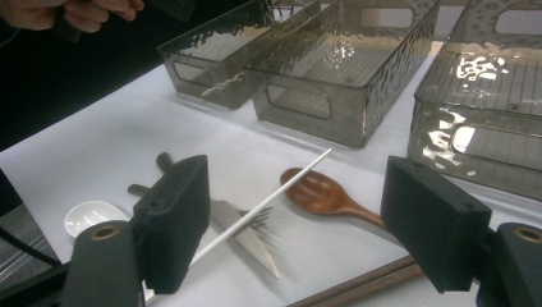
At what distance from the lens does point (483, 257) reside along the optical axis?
65 millimetres

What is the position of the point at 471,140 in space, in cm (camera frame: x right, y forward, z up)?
(19.4, 26.8, 1.3)

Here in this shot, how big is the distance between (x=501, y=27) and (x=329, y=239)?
37.3cm

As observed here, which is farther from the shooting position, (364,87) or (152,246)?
(364,87)

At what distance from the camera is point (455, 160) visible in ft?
0.776

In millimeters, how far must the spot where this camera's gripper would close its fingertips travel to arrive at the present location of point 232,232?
145

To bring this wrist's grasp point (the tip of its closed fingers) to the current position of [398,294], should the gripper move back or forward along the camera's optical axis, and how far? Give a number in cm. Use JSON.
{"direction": "forward", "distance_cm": 7.8}

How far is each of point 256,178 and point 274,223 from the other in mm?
61

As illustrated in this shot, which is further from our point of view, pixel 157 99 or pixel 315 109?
pixel 157 99

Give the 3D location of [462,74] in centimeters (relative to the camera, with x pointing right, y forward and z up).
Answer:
(25.3, 36.5, 10.4)

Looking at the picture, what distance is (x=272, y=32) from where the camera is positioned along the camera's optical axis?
16.45 inches

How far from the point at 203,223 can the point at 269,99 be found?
0.848ft

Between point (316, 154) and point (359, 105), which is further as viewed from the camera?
point (316, 154)

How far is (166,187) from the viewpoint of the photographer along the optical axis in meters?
0.076

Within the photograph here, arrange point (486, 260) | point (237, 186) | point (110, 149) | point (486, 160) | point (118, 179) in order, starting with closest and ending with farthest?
point (486, 260)
point (486, 160)
point (237, 186)
point (118, 179)
point (110, 149)

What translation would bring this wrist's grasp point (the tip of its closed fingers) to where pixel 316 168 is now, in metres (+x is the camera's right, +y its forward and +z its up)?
(0.039, 0.181, -0.009)

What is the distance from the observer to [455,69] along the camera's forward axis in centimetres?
37.7

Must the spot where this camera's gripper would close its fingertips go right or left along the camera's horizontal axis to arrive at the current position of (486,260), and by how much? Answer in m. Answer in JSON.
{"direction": "right", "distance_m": 0.042}

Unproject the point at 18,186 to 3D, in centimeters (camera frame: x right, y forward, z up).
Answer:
(-33.5, 36.7, -4.3)

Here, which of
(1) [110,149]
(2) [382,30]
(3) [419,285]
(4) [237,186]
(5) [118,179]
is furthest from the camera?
(2) [382,30]

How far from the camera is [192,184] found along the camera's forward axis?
80 millimetres

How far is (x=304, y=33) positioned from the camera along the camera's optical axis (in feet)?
1.364

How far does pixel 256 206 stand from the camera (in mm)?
269

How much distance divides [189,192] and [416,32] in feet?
1.159

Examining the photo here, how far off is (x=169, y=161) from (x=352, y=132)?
0.219 meters

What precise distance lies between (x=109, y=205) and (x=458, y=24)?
44.2cm

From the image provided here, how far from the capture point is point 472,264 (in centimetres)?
6.9
